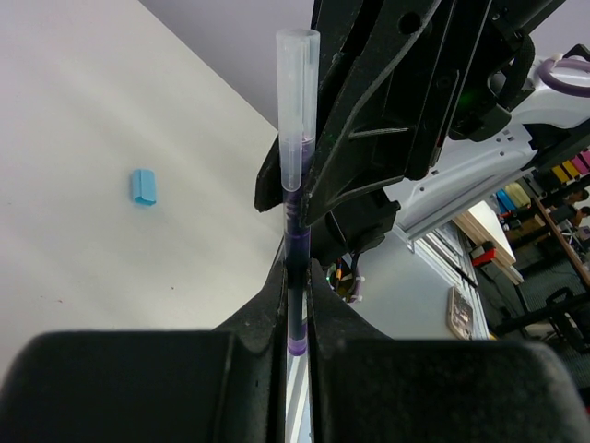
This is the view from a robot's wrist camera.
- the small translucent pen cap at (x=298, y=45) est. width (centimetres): 1
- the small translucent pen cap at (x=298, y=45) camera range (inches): 4
